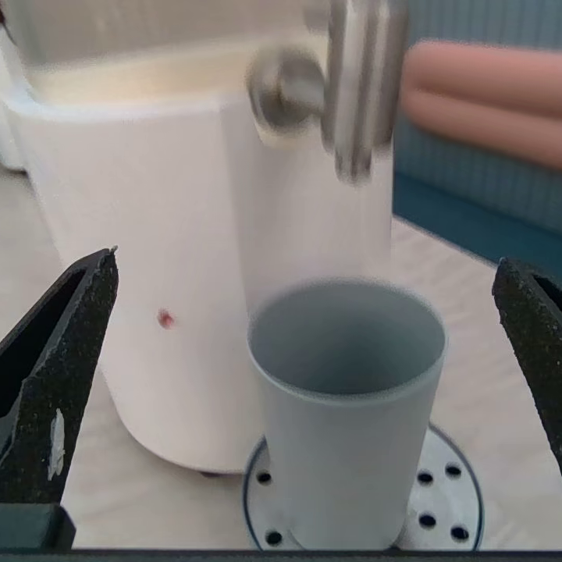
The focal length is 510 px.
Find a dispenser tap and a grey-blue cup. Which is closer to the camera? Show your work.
Dispenser tap: at (343, 94), depth ≈ 17.5 cm
Grey-blue cup: at (346, 336), depth ≈ 23.8 cm
Compare the depths: 17.5 < 23.8
Answer: dispenser tap
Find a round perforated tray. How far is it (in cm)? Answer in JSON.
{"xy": [443, 525], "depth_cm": 24.1}
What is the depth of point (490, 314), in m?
0.440
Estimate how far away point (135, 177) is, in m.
0.218
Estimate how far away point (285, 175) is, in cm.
23.0
